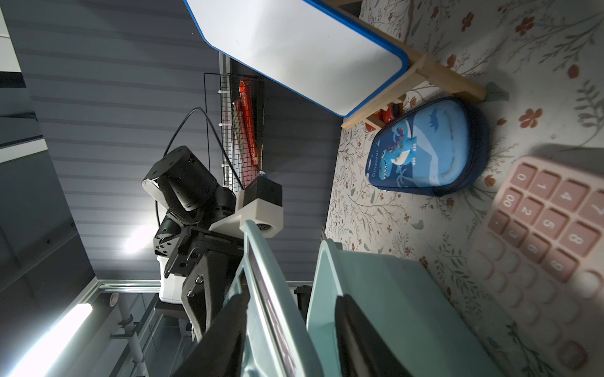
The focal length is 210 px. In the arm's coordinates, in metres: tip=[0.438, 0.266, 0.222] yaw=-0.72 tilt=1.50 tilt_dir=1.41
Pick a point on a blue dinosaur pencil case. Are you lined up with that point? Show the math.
Blue dinosaur pencil case: at (431, 146)
Where the gripper would land if lowered vertically: (294, 305)
Error right in the image: about -0.064 m (measured parallel to the ground, though from here the point appears right of the landing spot)
Error up in the image: about 0.164 m
Image right, in the arm's axes = (cos(yaw), sin(yaw)) = (cos(-0.72), sin(-0.72)) = (0.752, -0.659)
Image up, in the arm's axes = (-sin(yaw), cos(yaw)) = (0.659, 0.752)
Move = error right * image right + error up * image up = -0.064 * (0.752, -0.659) + 0.164 * (0.659, 0.752) = (0.060, 0.166) m
Target = tip + move = (0.438, 0.266) + (0.060, 0.166) = (0.498, 0.432) m
Length of the move = sqrt(0.060^2 + 0.166^2) = 0.177 m
Lined up (within 0.02 m)? 0.177 >= 0.02, so no
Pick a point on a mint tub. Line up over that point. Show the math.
Mint tub: at (392, 278)
Where the gripper would land if lowered vertically: (294, 305)
Error right in the image: about -0.161 m (measured parallel to the ground, though from here the point appears right of the landing spot)
Error up in the image: about 0.040 m
Image right, in the arm's axes = (cos(yaw), sin(yaw)) = (cos(-0.72), sin(-0.72)) = (0.752, -0.659)
Image up, in the arm's axes = (-sin(yaw), cos(yaw)) = (0.659, 0.752)
Move = error right * image right + error up * image up = -0.161 * (0.752, -0.659) + 0.040 * (0.659, 0.752) = (-0.095, 0.136) m
Target = tip + move = (0.438, 0.266) + (-0.095, 0.136) = (0.343, 0.402) m
Length of the move = sqrt((-0.095)^2 + 0.136^2) = 0.166 m
Lined up already (within 0.02 m)? 0.166 >= 0.02, so no
